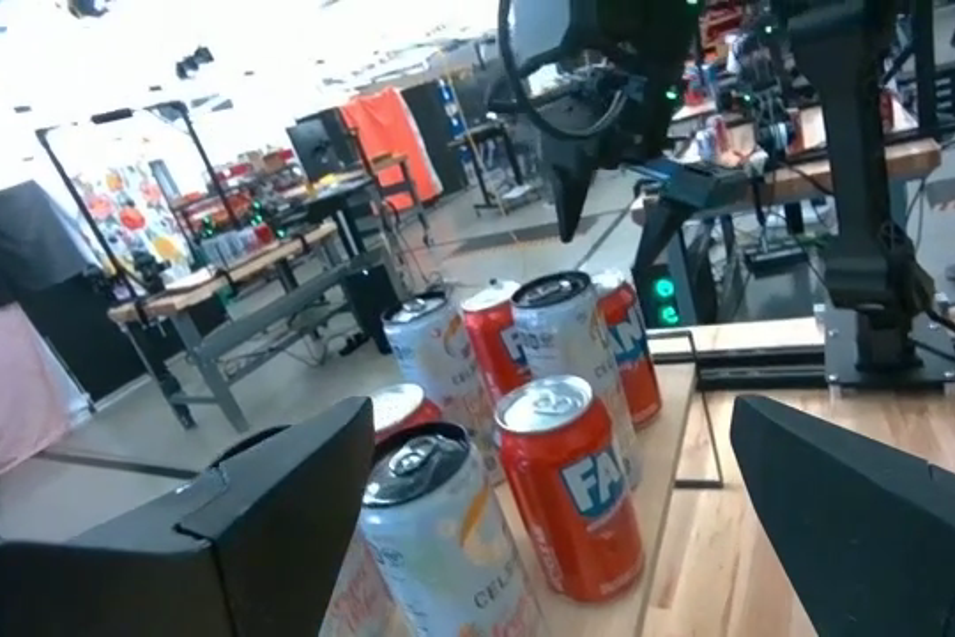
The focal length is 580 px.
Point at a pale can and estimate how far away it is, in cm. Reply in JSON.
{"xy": [425, 330], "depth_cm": 40.2}
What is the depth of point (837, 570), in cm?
7.9
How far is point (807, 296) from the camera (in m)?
2.471
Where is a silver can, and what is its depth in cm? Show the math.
Position in the image: (434, 522)
Endpoints: (381, 569), (504, 521)
Apparent span = sqrt((504 - 381)^2 + (569 - 521)^2) = 132 px
Actual span ≈ 5.2 cm
Depth = focal length * actual span / apparent span = 580 * 5.2 / 132 = 22.8 cm
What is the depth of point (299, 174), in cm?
439.2
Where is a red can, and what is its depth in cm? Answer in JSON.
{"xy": [559, 452], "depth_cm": 28.6}
